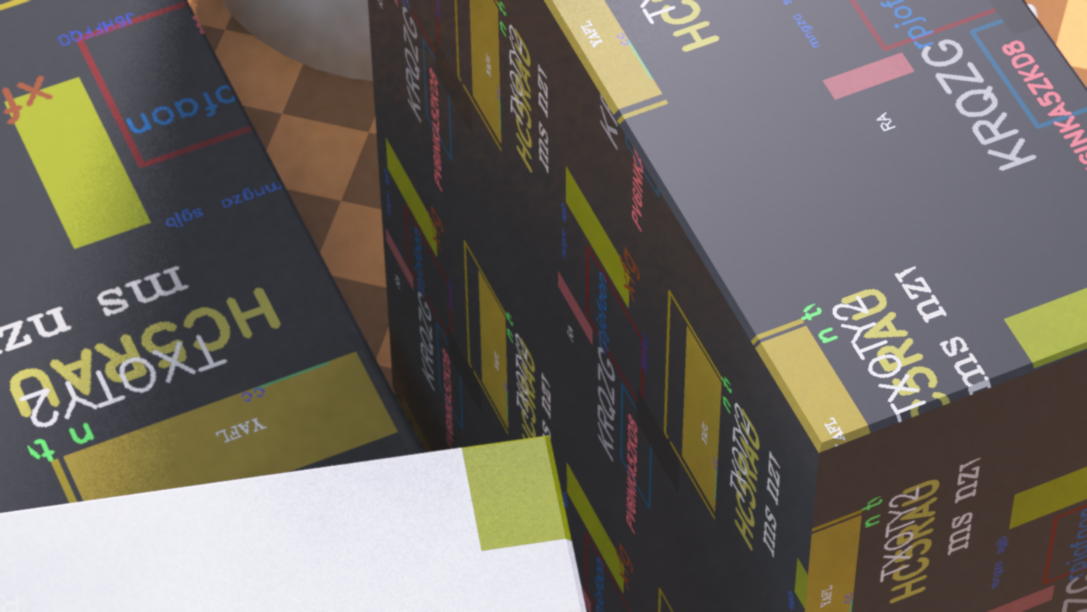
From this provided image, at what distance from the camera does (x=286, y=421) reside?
0.699 m

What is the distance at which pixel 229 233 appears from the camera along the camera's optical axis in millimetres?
725

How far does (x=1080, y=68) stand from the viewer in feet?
2.569

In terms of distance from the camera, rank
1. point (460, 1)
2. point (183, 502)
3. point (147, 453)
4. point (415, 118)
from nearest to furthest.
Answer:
point (183, 502), point (460, 1), point (415, 118), point (147, 453)

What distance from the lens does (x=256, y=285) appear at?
2.355ft

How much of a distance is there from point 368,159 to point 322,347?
72 millimetres

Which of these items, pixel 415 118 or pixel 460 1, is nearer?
pixel 460 1

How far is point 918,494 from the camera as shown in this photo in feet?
1.693

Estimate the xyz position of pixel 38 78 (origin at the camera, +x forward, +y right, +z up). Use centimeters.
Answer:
(75.0, -9.9, 4.5)

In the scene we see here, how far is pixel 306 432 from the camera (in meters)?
0.697

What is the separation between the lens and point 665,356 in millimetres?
549

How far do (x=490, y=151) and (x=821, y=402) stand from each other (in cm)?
11.8

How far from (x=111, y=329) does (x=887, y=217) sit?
231 millimetres

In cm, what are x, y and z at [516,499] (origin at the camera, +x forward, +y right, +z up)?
(52.9, -0.4, -2.7)

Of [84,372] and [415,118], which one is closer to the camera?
[415,118]

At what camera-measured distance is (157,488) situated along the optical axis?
0.690 meters

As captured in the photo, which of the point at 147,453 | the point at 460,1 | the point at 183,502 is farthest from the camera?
the point at 147,453

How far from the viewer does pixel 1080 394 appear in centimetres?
51.4

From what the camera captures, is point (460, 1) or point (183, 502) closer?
point (183, 502)

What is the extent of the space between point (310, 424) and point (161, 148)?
7.3 centimetres

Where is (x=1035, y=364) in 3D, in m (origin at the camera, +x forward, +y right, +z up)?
(0.505, 0.065, -0.008)

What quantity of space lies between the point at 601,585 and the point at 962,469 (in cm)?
12.7

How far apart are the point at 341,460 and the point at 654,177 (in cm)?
18.2
